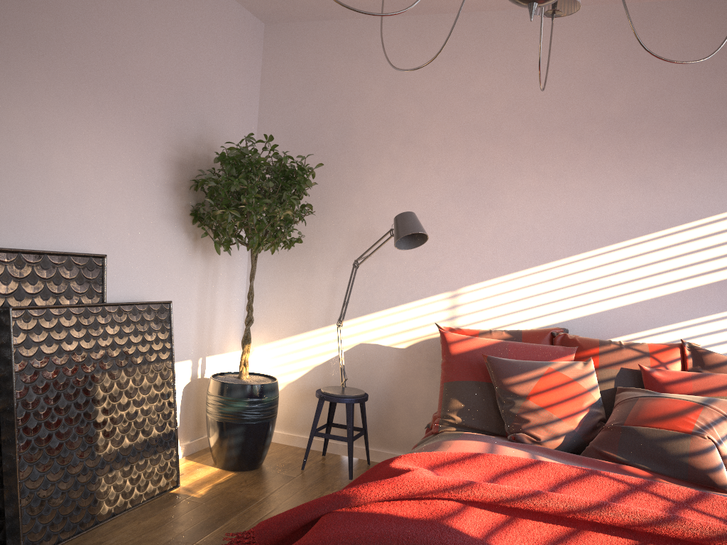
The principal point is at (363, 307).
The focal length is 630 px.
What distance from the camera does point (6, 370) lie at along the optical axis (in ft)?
8.16

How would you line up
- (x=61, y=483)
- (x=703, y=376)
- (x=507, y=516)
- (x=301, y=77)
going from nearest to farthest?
(x=507, y=516) → (x=61, y=483) → (x=703, y=376) → (x=301, y=77)

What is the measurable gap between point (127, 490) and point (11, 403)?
0.82 metres

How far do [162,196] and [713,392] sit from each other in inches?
119

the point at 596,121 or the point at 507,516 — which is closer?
the point at 507,516

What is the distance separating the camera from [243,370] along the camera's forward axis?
12.7ft

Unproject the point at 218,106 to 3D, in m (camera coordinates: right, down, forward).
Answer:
(-0.91, -1.26, 3.95)

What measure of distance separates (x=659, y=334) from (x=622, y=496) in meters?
1.78

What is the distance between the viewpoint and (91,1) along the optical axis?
2923mm

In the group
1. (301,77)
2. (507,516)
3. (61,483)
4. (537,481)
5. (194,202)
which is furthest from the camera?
(301,77)

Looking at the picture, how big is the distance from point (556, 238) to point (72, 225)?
104 inches

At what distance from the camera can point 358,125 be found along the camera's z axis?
4.17 metres

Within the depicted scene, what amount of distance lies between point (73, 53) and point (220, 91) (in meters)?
1.20

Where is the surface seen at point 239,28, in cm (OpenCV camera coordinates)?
(-81, -181, 409)

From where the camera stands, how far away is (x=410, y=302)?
4.09 meters

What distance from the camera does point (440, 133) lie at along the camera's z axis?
3986mm

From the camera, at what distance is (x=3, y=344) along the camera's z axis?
2488 millimetres

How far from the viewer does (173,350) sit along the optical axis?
343 centimetres

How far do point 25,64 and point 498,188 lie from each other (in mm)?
2580

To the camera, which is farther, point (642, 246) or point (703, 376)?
point (642, 246)

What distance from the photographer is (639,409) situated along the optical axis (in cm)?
284

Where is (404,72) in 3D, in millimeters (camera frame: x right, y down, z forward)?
(263, -1511, 4051)
